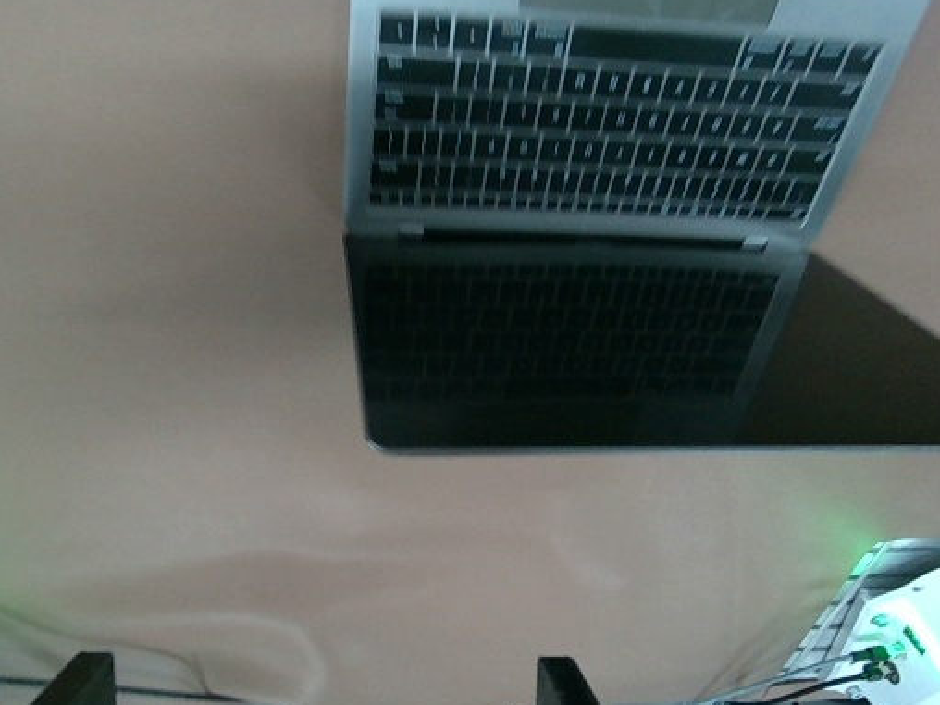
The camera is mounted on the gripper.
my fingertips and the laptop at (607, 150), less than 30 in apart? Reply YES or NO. YES
